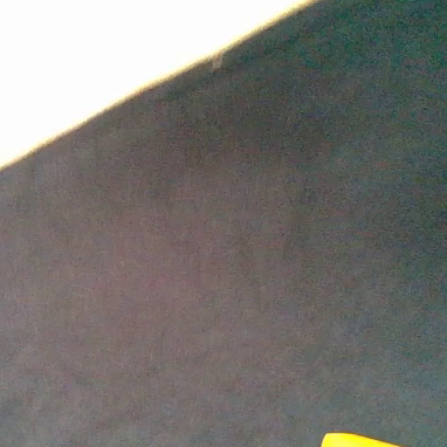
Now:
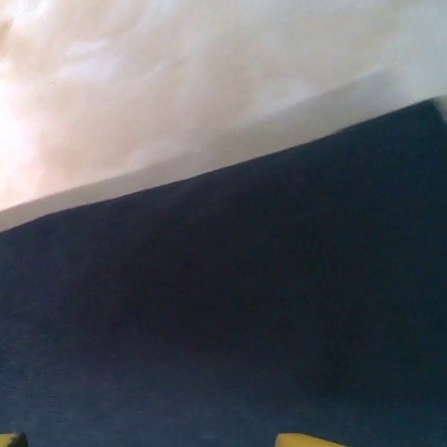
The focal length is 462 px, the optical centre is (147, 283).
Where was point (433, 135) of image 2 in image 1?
out of view
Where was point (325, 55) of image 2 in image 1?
out of view
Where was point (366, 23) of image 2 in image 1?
out of view
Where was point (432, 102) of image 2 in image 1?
out of view
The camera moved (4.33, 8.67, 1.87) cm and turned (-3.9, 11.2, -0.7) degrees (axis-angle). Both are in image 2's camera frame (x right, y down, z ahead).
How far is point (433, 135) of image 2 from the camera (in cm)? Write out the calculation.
In image 1: out of view, so can't triangulate
Estimated depth ≈ 12.1 cm
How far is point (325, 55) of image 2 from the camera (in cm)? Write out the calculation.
In image 1: out of view, so can't triangulate
Estimated depth ≈ 12.8 cm
